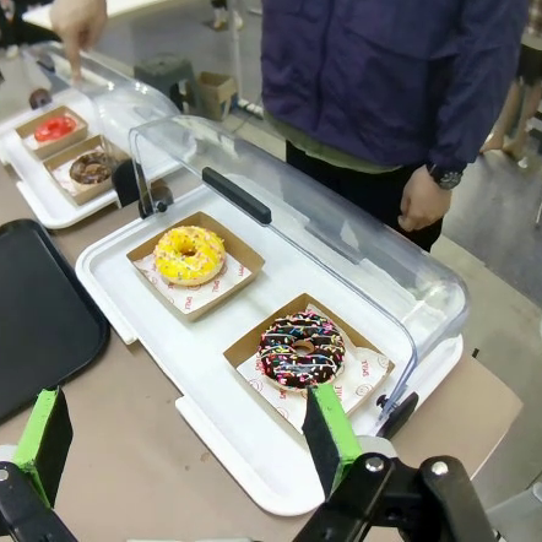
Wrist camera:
is the yellow donut located at (191,253) over 7.3 inches wide
Answer yes or no.
Answer:
no
hey which is further back, the yellow donut located at (191,253) or the sprinkled donut located at (303,346)
Answer:
the yellow donut
